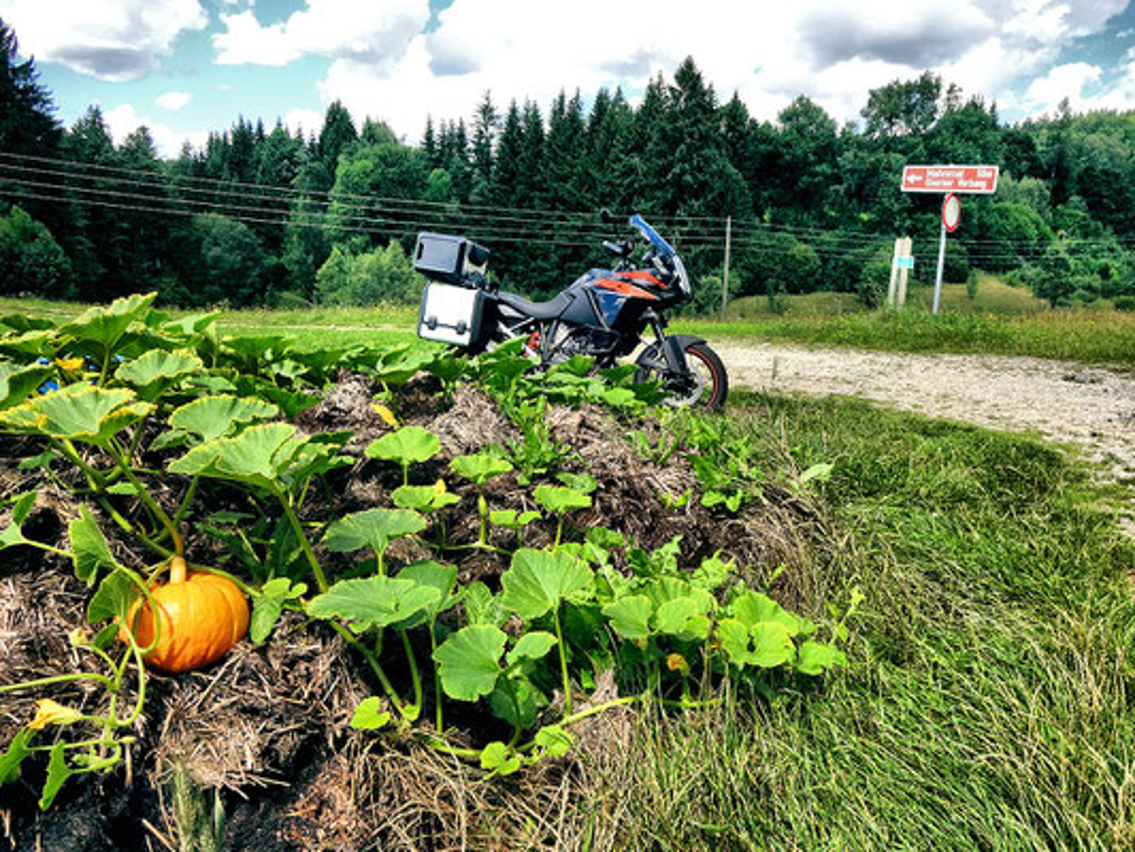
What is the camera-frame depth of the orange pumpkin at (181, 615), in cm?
117.0
